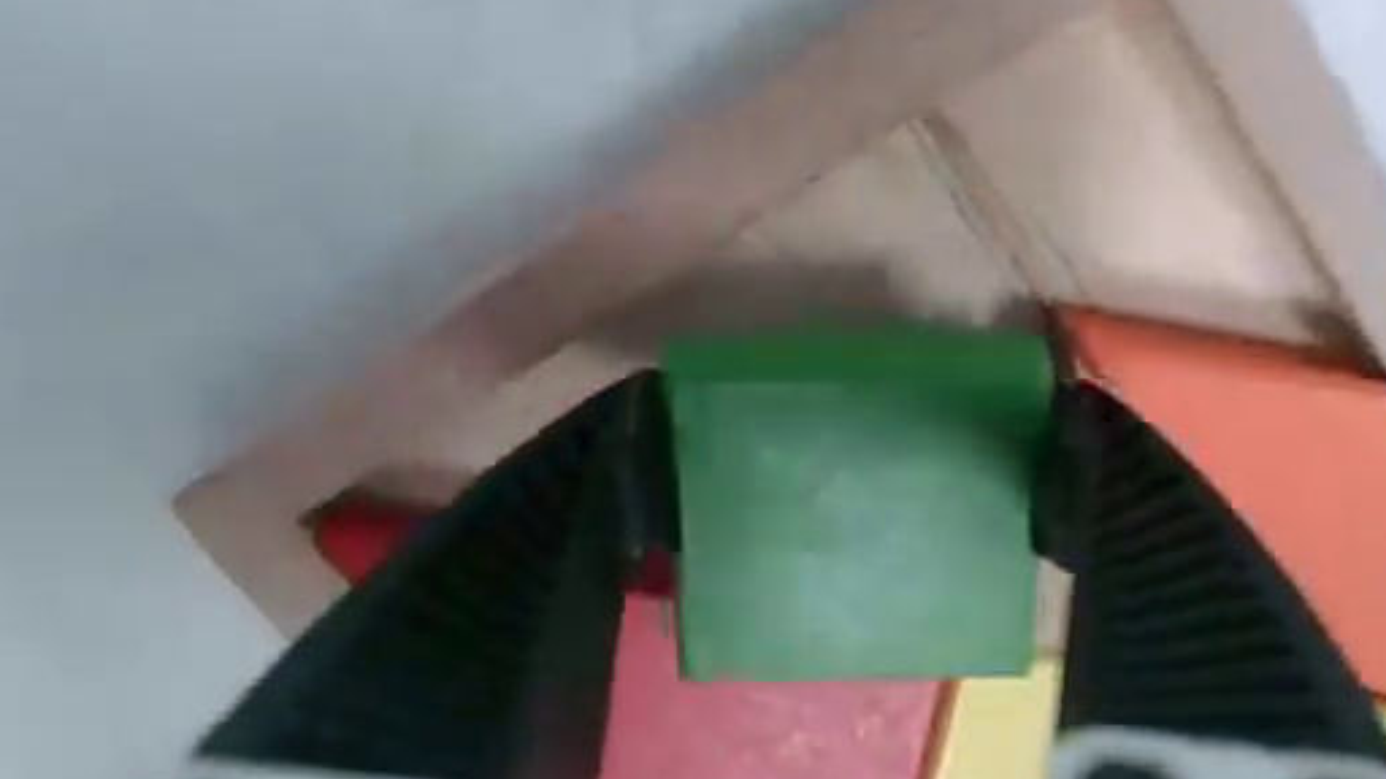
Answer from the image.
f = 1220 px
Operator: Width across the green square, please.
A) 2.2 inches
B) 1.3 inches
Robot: B
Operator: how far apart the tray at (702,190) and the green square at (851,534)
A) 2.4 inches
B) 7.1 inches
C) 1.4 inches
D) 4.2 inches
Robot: C
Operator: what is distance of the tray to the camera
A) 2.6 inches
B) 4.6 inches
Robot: B
